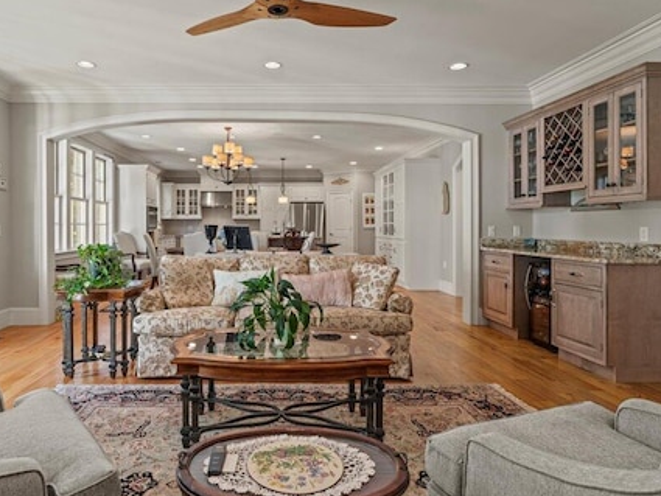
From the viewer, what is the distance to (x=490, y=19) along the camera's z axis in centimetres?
409

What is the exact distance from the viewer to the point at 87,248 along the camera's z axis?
3901 mm

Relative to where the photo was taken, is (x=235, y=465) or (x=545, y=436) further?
(x=545, y=436)

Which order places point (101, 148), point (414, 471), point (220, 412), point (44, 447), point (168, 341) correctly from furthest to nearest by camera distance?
point (101, 148)
point (168, 341)
point (220, 412)
point (414, 471)
point (44, 447)

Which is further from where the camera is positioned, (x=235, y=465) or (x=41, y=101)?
(x=41, y=101)

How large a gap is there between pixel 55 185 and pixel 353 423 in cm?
511

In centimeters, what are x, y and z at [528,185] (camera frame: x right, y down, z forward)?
(201, -65, 574)

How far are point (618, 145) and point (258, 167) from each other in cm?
929

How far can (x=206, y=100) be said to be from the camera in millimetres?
5744

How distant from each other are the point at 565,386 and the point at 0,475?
3777 mm

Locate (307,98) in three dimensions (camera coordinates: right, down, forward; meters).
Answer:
(-0.27, -1.67, 5.87)

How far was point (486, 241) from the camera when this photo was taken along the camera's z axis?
608 cm

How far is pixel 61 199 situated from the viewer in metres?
7.05

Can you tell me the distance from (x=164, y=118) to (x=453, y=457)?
5.16 m

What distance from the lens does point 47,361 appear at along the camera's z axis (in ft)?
13.7

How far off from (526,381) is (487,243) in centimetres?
220

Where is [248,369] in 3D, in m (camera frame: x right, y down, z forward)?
(-0.41, 0.59, 2.59)

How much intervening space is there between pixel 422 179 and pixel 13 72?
266 inches

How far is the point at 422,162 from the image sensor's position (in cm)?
964

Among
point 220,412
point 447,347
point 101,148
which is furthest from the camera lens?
point 101,148

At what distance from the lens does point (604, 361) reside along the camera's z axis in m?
4.20

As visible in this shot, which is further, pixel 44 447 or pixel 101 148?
pixel 101 148

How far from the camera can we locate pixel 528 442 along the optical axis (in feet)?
5.74
